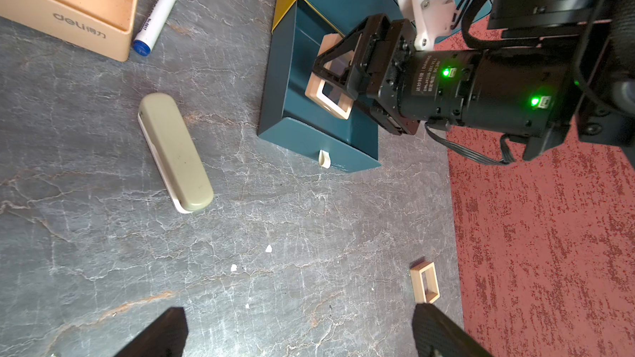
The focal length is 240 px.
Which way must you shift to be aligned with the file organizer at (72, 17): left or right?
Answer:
left
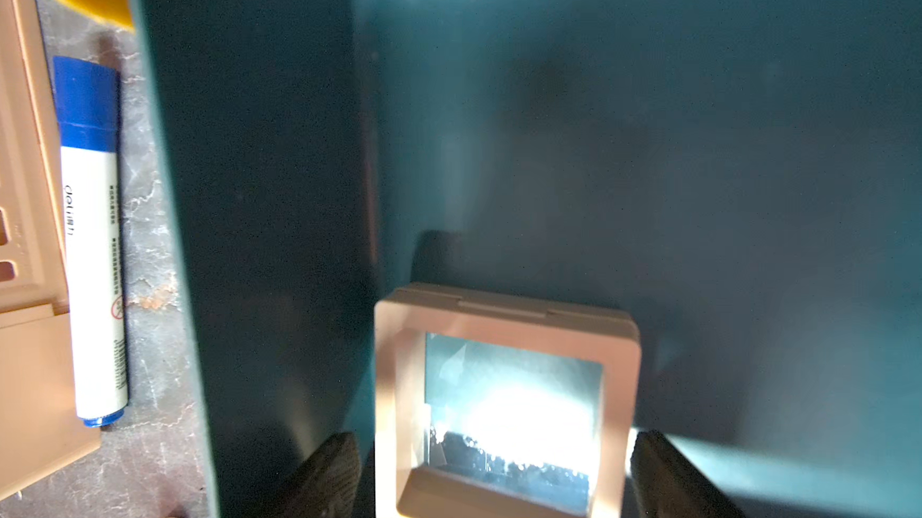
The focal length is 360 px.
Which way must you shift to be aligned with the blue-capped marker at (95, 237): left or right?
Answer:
left
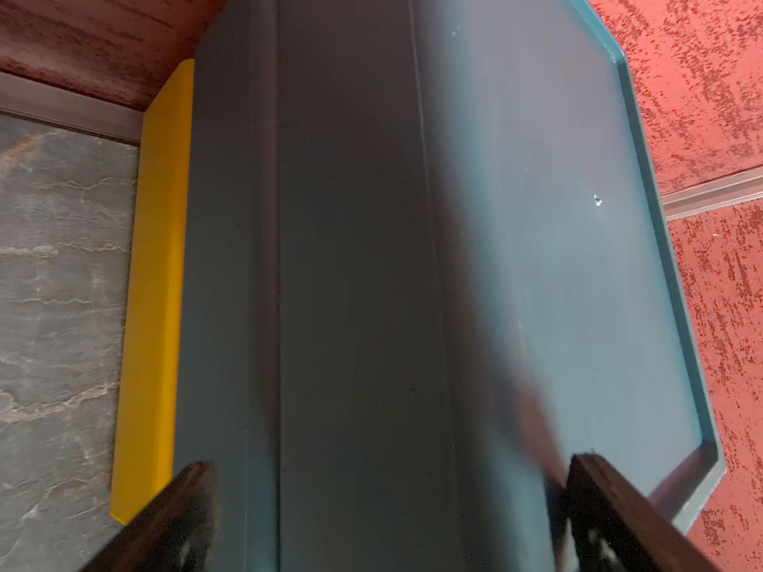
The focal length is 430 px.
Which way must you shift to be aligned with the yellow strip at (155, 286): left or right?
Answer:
left
